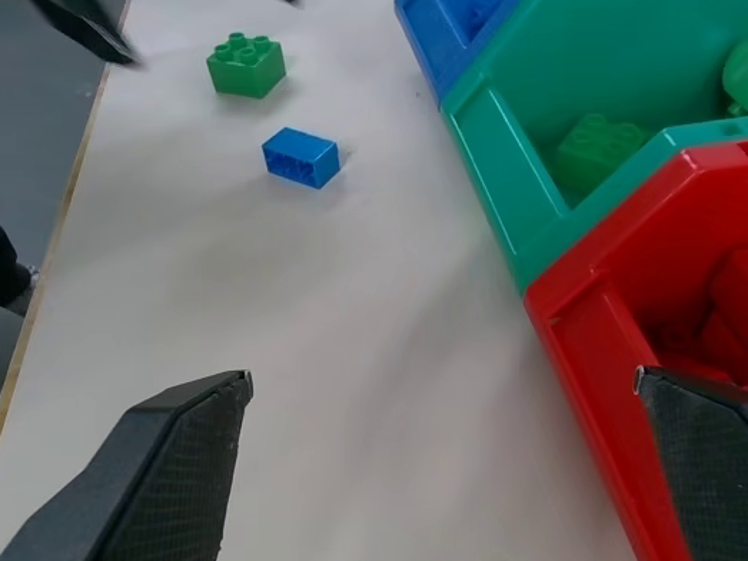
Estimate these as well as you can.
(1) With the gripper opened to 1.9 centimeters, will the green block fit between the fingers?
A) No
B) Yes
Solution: A)
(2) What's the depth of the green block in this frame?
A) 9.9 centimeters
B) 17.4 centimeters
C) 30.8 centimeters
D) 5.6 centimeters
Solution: C)
